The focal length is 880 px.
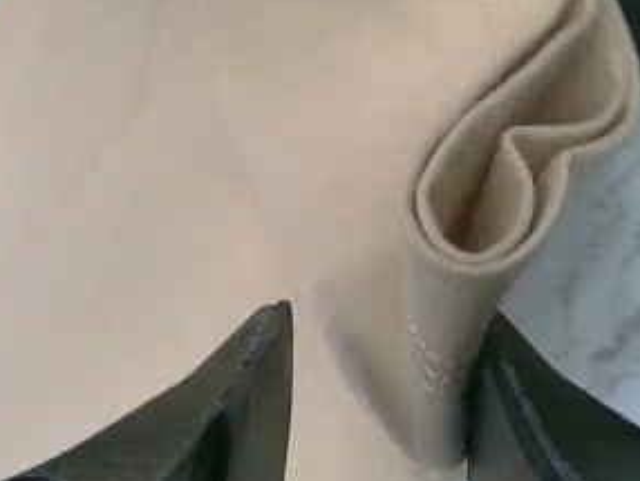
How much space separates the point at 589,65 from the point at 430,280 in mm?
40

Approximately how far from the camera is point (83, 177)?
287 mm

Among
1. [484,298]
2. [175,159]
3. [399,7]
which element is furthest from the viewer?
[175,159]

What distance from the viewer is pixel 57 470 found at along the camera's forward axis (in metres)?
0.083

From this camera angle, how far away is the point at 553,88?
0.129 metres

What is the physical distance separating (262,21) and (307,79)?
0.056 ft

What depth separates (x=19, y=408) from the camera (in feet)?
1.070

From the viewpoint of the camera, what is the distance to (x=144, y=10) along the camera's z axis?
25.5cm

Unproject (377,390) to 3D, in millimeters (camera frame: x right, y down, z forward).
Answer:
(11, 29, 169)

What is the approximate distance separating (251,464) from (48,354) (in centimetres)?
22.1

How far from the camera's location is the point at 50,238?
305 mm

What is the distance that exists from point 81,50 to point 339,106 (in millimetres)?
143

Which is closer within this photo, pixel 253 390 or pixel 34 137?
pixel 253 390

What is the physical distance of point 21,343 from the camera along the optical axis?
0.325 m

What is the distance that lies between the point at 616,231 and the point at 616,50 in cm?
4.9

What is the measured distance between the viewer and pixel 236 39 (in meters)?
0.187

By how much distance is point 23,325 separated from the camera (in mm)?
323

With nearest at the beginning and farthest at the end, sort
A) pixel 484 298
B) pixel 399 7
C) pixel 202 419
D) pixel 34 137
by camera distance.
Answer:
pixel 202 419 < pixel 484 298 < pixel 399 7 < pixel 34 137

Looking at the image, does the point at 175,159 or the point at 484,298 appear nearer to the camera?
the point at 484,298

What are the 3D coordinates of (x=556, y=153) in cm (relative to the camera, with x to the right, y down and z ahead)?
(3.4, -1.2, 12.3)

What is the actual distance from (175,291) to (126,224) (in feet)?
0.097

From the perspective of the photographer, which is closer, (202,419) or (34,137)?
(202,419)

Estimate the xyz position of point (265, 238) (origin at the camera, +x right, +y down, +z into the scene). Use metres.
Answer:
(-0.014, -0.001, 0.224)
